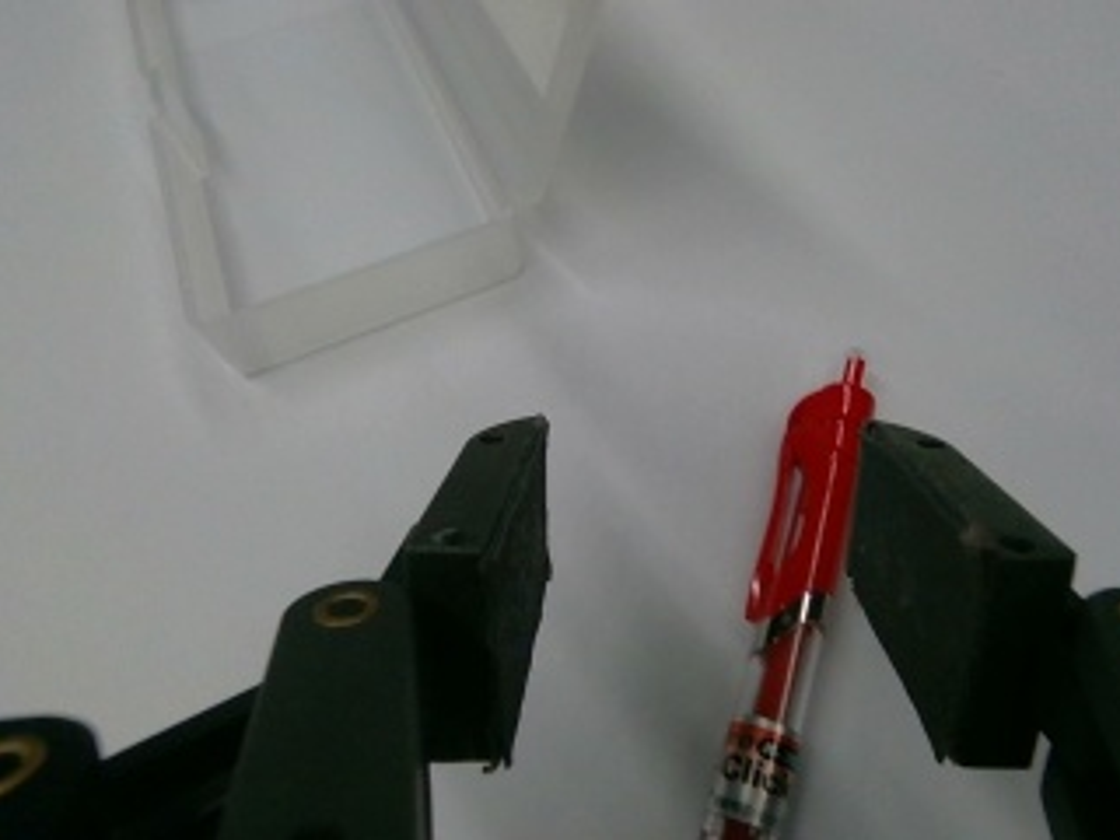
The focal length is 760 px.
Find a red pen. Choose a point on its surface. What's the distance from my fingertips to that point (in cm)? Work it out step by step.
Where the fingertips would meet: pixel (685, 464), depth ≈ 11.2 cm
Red pen: pixel (803, 547), depth ≈ 13.4 cm
Forward = object depth - fingertip depth = 13.4 - 11.2 = 2.2 cm
Right of the fingertips ≈ 2.3 cm
Down from the fingertips ≈ 1.6 cm
Straight-line distance = sqrt(forward^2 + right^2 + down^2) = sqrt(2.2^2 + 2.3^2 + 1.6^2) = 3.6 cm
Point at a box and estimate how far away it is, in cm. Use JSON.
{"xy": [362, 117], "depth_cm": 21.5}
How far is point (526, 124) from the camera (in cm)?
16.5
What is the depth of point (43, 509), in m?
0.158
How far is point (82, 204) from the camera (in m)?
0.204
